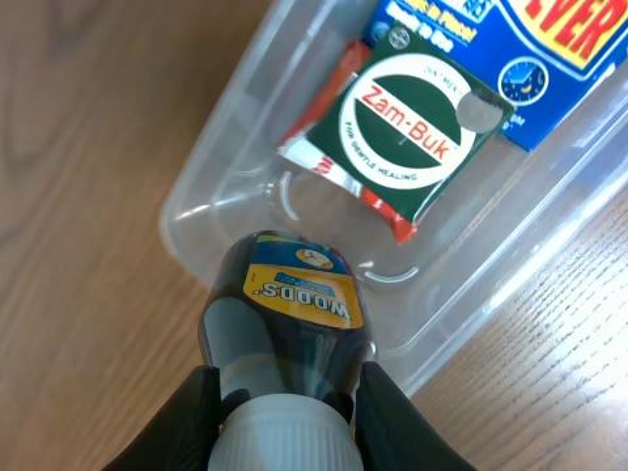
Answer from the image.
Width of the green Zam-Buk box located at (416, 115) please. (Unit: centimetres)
5.9 centimetres
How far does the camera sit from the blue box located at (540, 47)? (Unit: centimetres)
18.9 centimetres
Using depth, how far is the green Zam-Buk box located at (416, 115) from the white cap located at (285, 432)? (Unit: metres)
0.146 metres
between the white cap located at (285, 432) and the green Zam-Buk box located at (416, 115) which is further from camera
the green Zam-Buk box
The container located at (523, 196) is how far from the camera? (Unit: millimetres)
232 millimetres
